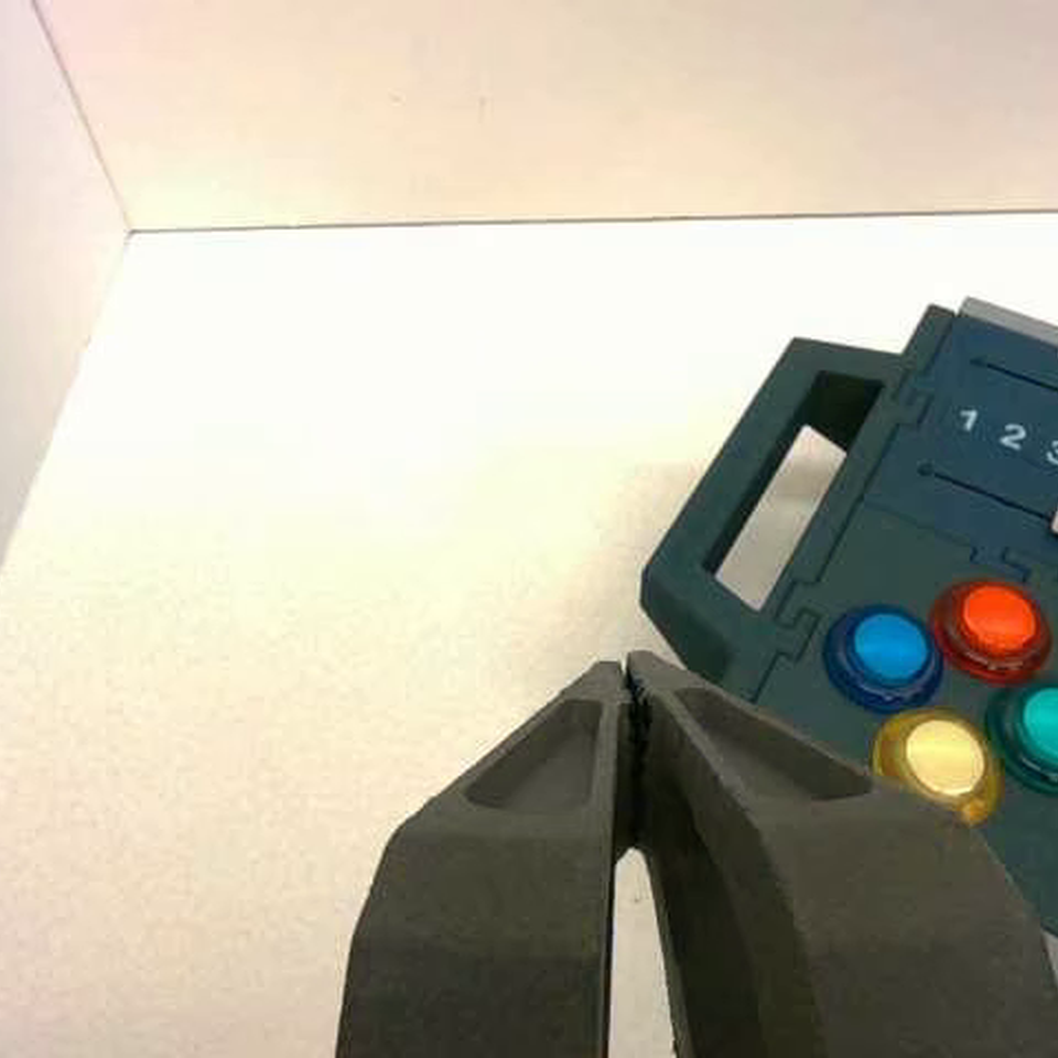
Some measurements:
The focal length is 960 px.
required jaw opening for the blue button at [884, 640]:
21 mm
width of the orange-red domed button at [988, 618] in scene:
32 mm
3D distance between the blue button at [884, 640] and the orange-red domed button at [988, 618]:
30 mm
